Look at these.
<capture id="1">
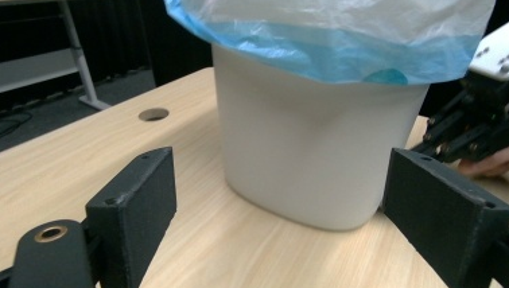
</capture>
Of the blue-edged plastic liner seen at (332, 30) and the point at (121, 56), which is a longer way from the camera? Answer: the point at (121, 56)
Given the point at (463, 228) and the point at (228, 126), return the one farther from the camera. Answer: the point at (228, 126)
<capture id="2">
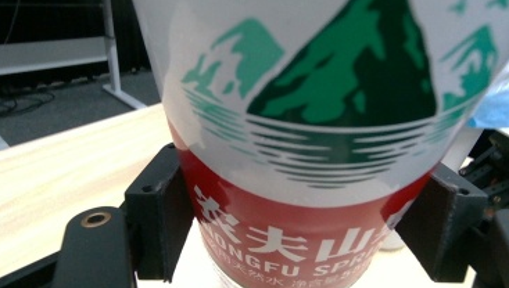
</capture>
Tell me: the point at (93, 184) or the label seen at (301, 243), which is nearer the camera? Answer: the label seen at (301, 243)
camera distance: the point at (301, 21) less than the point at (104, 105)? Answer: yes
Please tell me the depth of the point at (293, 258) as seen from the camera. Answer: 6.7 cm
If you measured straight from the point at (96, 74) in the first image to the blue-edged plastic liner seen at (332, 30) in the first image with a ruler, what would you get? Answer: 253.6 cm
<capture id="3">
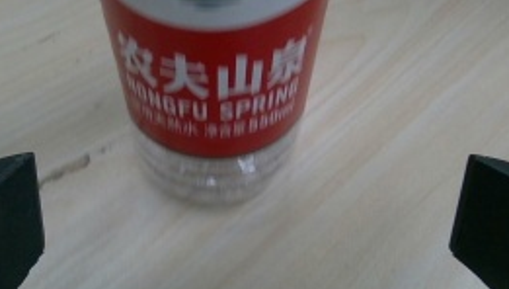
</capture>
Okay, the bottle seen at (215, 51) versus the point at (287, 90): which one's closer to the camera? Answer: the bottle seen at (215, 51)
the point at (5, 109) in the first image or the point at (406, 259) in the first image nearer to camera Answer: the point at (406, 259) in the first image
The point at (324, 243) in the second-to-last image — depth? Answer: 6.3 cm
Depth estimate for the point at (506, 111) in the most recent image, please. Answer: 19.9 cm
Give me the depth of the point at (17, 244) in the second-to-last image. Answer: 27.7 cm
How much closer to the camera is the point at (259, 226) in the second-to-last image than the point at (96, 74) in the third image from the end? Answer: 223.0 cm
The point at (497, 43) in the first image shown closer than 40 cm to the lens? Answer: yes
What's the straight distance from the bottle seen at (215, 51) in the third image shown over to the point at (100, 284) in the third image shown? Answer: 9.2 cm
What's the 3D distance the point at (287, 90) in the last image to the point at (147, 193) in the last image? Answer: 7.5 cm
